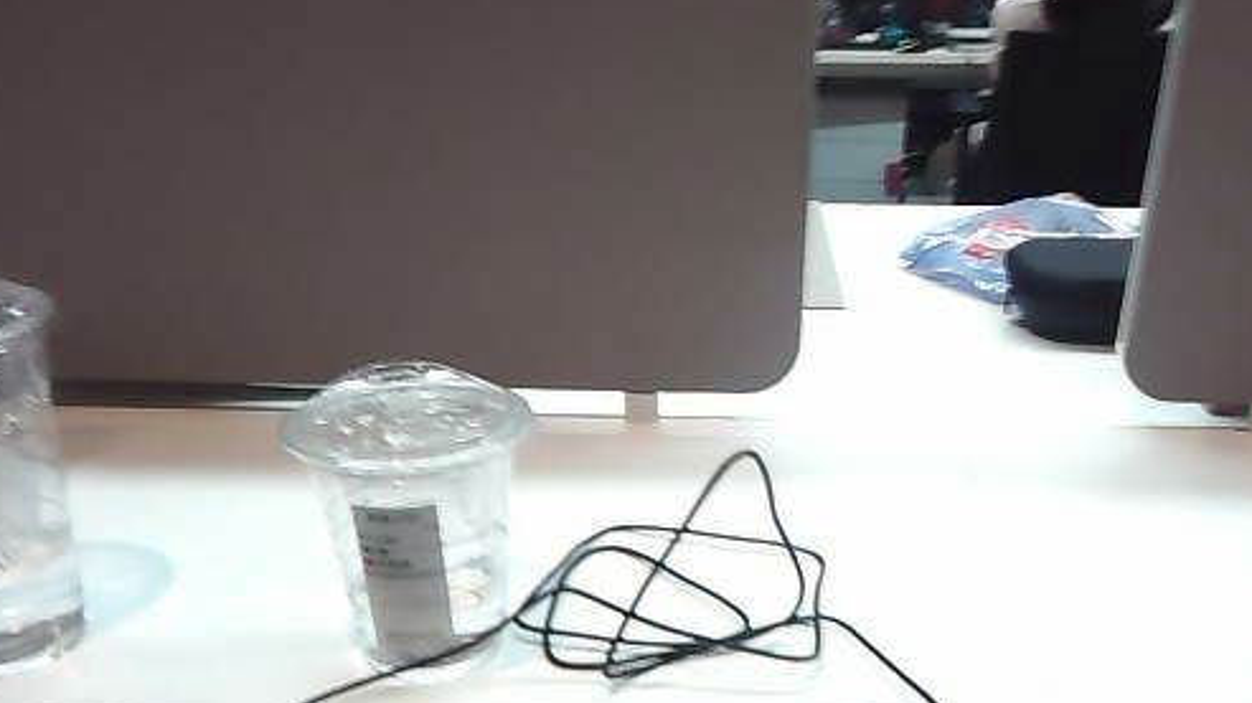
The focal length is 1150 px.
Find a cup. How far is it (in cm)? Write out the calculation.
Pixel: (412, 440)
Edges: (382, 362), (482, 634)
Size in pixels = √((482 − 382)² + (634 − 362)²) = 290 px
Physical size ≈ 12.0 cm
Depth = focal length × physical size / size in pixels = 1150 × 12.0 / 290 = 47.6 cm
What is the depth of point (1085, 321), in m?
0.909
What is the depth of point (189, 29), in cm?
64.8
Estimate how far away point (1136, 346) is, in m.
0.718
